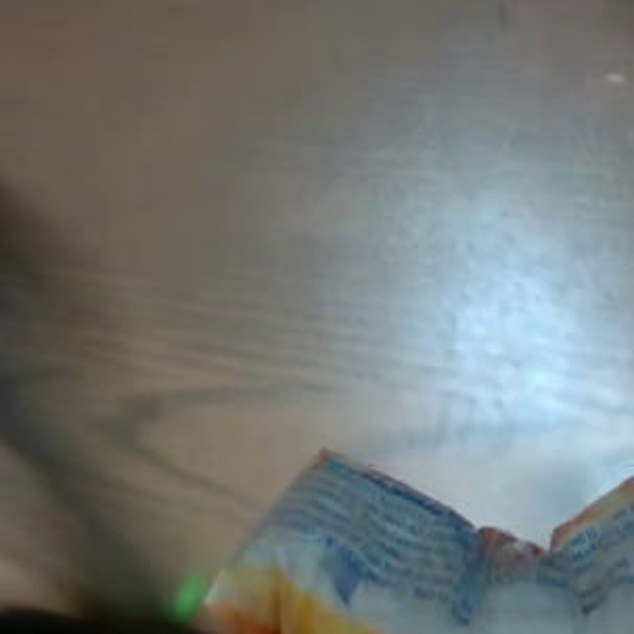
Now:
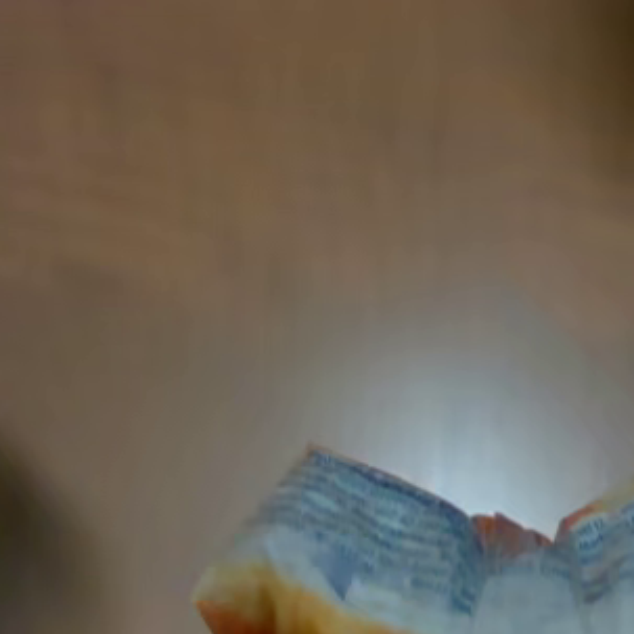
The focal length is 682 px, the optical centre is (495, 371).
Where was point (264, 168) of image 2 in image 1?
out of view
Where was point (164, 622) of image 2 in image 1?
[166, 328]
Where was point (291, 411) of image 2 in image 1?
[251, 55]
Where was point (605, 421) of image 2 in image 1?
out of view
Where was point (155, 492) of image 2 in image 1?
[120, 179]
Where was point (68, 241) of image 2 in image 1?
out of view
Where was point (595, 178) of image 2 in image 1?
out of view
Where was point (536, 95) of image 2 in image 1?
out of view
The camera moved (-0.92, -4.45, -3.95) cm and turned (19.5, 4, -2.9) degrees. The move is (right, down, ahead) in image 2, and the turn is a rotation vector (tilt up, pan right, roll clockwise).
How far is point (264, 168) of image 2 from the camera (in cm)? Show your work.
Same point in image 1: out of view, so can't triangulate
Estimated depth ~ 25.5 cm
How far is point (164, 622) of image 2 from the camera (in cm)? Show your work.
Same point in image 1: (166, 328)
Lens distortion: small
Corrected for the turn = (166, 328) rotated by (-19.5, -4, 2.9) degrees = (89, 548)
Disparity in x = 89 - 164 = -75 px
Pixels from centre = 89 - 495 = -406 px
Depth = (focal length * move right - pixels from centre * move ahead) / disparity = (682 * (-0.92) - (-406) * (-3.95)) / (-75) = (-627.44 - 1603.7) / (-75) = -2231.14 / (-75) = 29.7 cm
